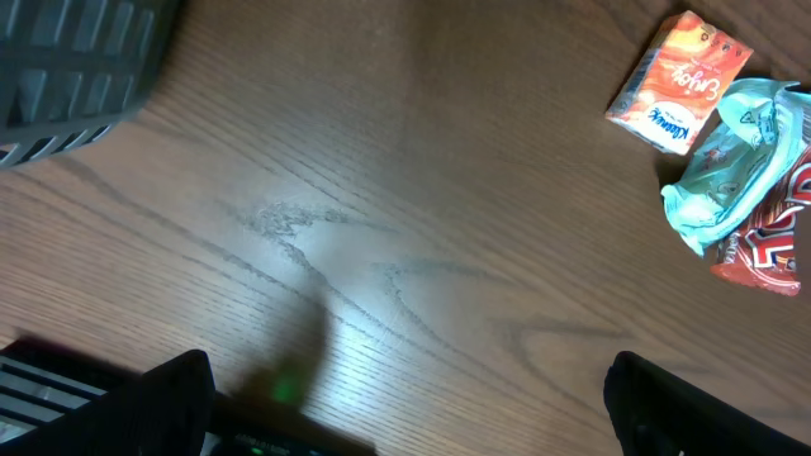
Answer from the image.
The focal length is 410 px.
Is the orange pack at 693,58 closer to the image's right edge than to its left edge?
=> yes
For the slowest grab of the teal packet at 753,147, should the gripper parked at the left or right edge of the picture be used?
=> left
